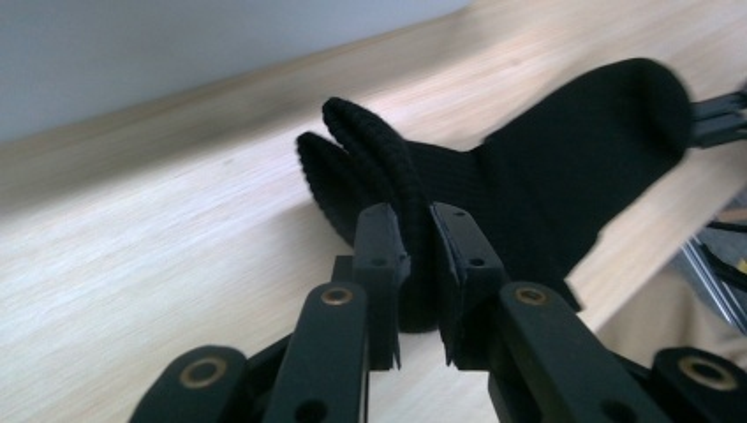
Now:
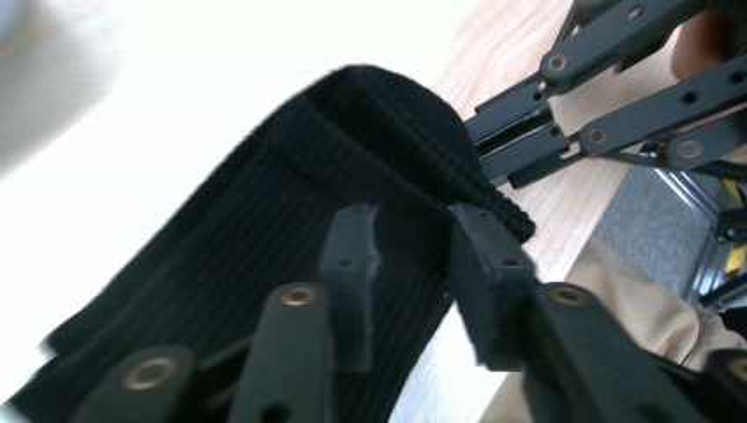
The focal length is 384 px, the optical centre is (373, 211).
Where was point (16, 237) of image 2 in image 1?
[447, 98]
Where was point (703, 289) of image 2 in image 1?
hidden
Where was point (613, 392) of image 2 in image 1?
on the gripper
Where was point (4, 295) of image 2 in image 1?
[440, 122]
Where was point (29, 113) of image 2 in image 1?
[457, 43]
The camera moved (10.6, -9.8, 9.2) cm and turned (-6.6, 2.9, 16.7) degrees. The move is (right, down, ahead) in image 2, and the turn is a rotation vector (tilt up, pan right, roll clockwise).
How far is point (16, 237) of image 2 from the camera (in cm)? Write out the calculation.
Same point in image 1: (447, 98)
Lens distortion: small
With the camera's turn undone = (447, 98) rotated by (6.6, -2.9, -16.7) degrees = (387, 35)
Parallax in x = 387 - 16 = 371 px
Pixels from centre = 387 - 373 = 14 px
Depth = (focal length × move right - pixels from centre × move ahead) / parallax = (384 × 10.6 - 14 × 9.2) / 371 = (4070.4 - 128.8) / 371 = 3941.6 / 371 = 10.6 cm
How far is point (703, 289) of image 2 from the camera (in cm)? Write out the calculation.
Same point in image 1: hidden, so can't triangulate
Depth by eye ≈ 104.8 cm
